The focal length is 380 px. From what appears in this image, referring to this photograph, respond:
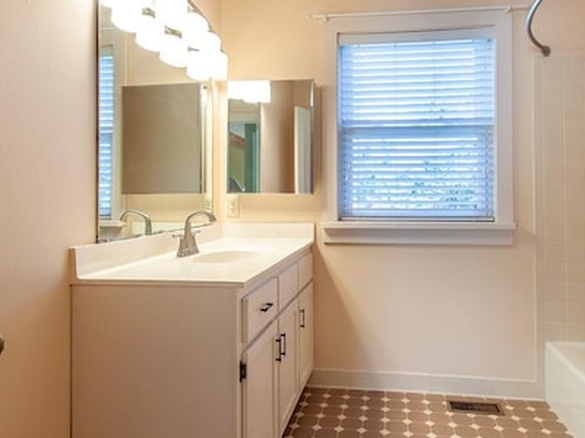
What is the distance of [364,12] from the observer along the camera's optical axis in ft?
6.74

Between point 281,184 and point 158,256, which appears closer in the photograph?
point 158,256

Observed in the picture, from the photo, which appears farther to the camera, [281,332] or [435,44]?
[435,44]

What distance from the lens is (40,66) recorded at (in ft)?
3.79

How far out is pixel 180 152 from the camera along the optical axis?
6.28 feet

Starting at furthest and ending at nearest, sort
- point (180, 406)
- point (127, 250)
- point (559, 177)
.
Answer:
point (559, 177) > point (127, 250) > point (180, 406)

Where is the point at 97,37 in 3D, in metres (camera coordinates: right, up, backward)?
(-0.68, 0.65, -1.36)

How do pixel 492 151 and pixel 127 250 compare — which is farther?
pixel 492 151

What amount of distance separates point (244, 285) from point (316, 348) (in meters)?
1.21

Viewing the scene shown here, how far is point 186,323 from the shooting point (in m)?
1.27

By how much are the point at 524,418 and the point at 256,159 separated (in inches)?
76.4

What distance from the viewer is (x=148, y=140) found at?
168 cm

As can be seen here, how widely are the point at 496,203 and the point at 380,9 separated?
51.0 inches

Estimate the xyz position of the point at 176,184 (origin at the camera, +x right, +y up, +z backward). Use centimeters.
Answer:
(-55, 18, -187)

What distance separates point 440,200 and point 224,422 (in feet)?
5.03

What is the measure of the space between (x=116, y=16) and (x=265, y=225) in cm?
126

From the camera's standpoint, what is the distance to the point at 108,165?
1.46 meters

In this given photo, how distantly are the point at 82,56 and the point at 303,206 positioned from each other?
1.31 metres

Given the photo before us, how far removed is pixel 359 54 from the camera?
213 centimetres

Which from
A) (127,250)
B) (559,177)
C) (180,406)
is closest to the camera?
(180,406)

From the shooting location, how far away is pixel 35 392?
48.6 inches

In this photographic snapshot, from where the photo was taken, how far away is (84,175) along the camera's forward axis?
4.44 feet

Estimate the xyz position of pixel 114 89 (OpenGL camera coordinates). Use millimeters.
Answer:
(-659, 496, -1458)
